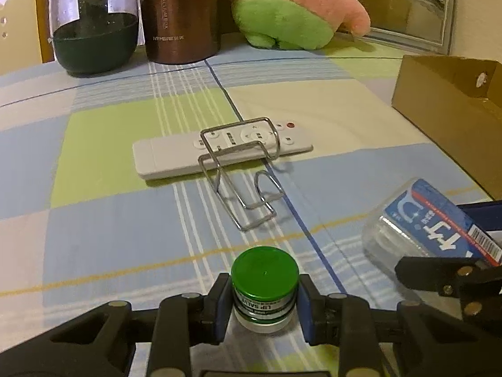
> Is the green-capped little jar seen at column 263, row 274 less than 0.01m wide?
nope
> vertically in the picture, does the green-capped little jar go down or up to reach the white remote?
up
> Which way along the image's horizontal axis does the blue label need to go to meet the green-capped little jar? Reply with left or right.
left
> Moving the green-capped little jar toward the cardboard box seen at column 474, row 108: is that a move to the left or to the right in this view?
right
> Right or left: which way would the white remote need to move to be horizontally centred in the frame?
right
